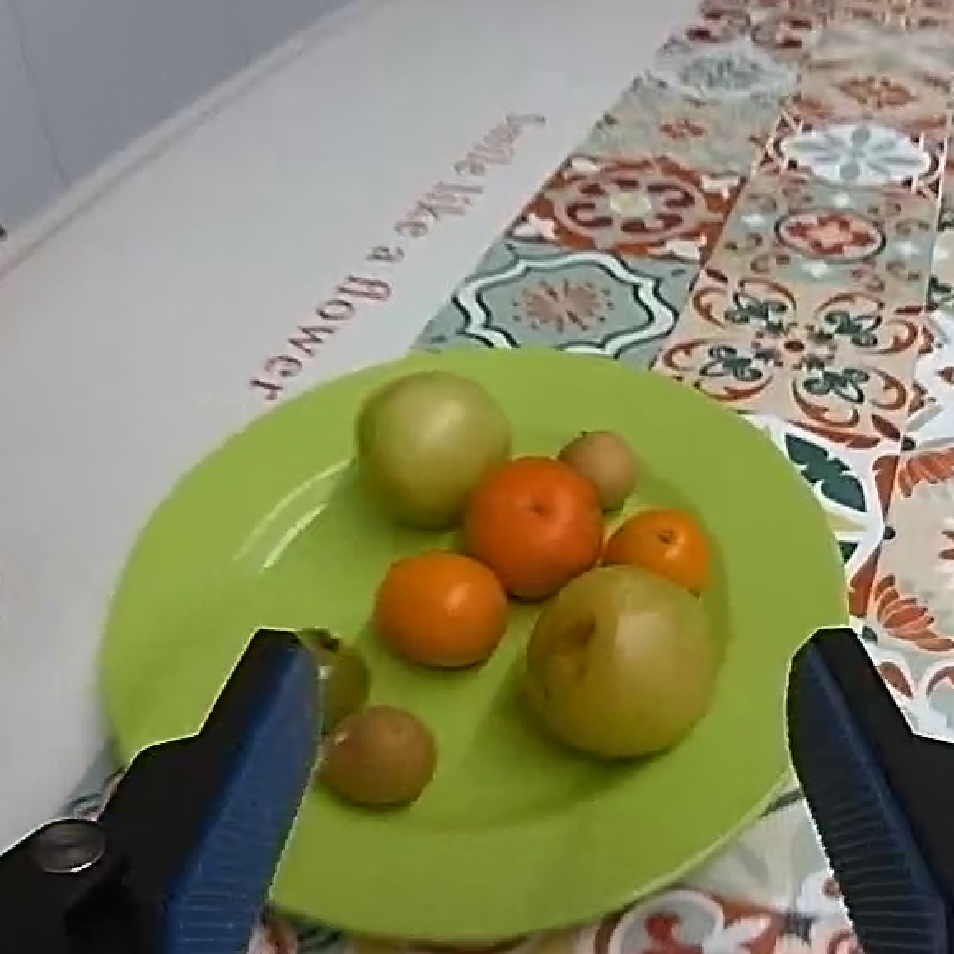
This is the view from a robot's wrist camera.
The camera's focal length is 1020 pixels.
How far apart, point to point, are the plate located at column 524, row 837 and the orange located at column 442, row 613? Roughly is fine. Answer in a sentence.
The plate located at column 524, row 837 and the orange located at column 442, row 613 sit about 7 centimetres from each other.
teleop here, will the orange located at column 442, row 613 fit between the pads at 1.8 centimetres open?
no
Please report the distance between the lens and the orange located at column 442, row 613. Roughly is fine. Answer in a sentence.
The z-distance from the camera to the orange located at column 442, row 613 is 27 centimetres.
